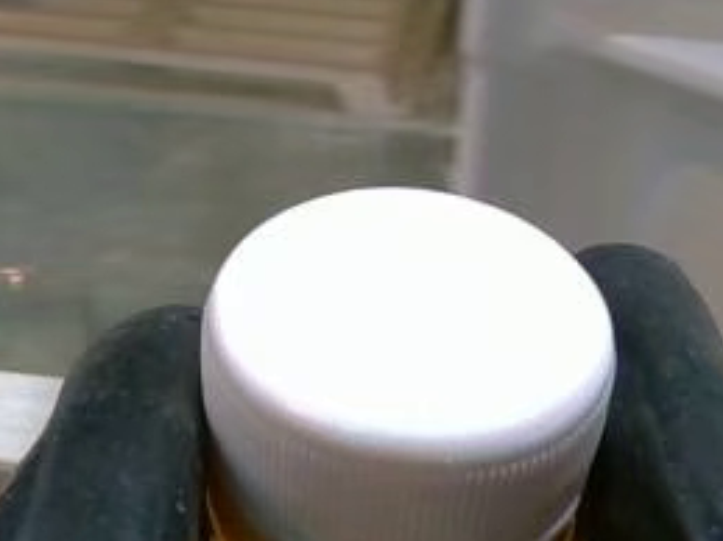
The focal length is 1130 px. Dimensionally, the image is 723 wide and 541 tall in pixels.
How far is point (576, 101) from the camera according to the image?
377mm

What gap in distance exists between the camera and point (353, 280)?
0.079 m

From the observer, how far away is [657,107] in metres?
0.361

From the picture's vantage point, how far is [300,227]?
8.3 cm

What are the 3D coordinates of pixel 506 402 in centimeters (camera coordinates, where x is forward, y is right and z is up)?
(7.0, 0.9, -0.8)

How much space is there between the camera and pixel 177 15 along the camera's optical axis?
705 mm

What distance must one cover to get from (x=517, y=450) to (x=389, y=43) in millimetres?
620

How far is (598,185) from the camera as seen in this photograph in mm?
392

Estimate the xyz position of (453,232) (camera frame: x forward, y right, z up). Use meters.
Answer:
(0.083, 0.007, 0.003)

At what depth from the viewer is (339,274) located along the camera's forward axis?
0.079m

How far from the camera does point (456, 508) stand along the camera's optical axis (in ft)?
0.227

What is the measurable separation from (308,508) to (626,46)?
0.309 metres

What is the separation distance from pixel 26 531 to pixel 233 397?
1.6cm

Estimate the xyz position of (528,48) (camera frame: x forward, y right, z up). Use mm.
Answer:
(371, 54, 72)

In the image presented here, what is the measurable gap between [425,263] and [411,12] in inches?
25.95

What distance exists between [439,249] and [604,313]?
0.041 ft

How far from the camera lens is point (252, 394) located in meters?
0.071
